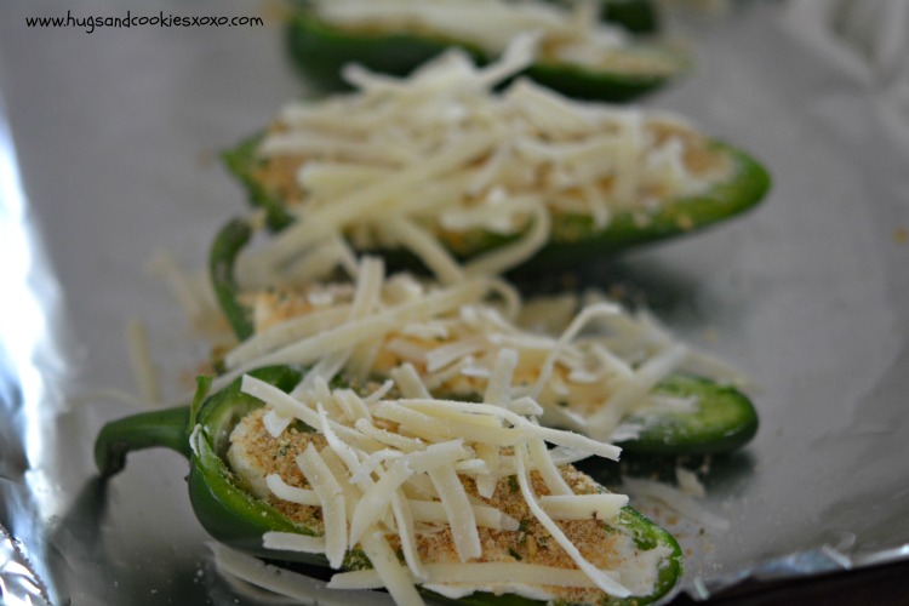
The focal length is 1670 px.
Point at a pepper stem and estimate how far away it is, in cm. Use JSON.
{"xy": [142, 436], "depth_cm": 20.0}
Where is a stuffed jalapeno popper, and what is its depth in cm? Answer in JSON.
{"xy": [486, 170], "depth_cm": 23.9}
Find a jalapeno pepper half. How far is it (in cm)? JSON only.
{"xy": [566, 228], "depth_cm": 24.4}
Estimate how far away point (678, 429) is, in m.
0.205
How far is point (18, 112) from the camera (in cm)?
28.7
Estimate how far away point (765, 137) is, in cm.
29.1
